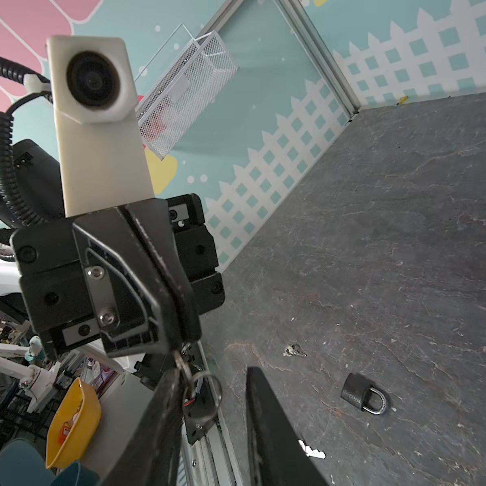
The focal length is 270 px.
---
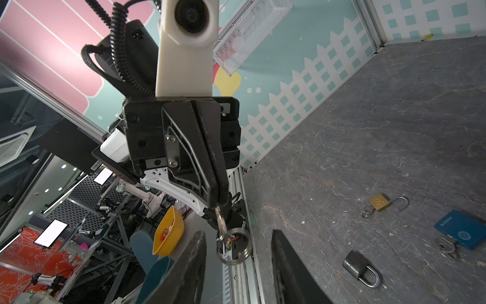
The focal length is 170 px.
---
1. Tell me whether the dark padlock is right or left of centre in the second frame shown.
right
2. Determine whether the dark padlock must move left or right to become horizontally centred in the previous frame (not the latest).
left
